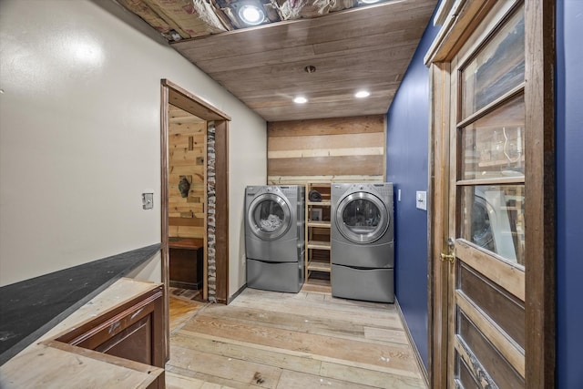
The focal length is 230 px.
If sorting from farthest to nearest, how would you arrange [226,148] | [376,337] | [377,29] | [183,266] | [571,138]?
[183,266], [226,148], [376,337], [377,29], [571,138]

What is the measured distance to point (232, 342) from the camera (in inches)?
76.2

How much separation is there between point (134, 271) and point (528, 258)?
185 cm

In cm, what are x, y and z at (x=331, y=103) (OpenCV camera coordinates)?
(48, -111, 279)

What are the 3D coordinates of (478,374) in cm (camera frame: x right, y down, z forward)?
(82, 79, 100)

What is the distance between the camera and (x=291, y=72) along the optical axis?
6.68 ft

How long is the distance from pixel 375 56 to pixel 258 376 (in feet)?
8.25

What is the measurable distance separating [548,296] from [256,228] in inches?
100

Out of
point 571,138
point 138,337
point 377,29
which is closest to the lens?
point 571,138

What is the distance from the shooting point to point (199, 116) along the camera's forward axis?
2318 mm

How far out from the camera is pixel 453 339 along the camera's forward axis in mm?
1239

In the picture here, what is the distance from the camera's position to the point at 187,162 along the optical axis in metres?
3.45

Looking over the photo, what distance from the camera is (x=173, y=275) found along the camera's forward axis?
10.0 feet

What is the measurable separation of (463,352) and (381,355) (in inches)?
32.5

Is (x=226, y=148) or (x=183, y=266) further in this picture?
(x=183, y=266)

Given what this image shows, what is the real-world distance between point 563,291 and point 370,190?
2039mm

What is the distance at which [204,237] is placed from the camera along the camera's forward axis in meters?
2.56

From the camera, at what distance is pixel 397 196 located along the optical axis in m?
2.47

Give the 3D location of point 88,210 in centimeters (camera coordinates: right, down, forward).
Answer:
(-104, 8, 117)

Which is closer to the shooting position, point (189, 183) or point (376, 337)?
point (376, 337)

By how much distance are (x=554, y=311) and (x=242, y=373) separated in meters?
1.75

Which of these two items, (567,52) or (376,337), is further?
(376,337)

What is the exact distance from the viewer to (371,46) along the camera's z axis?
1668 mm
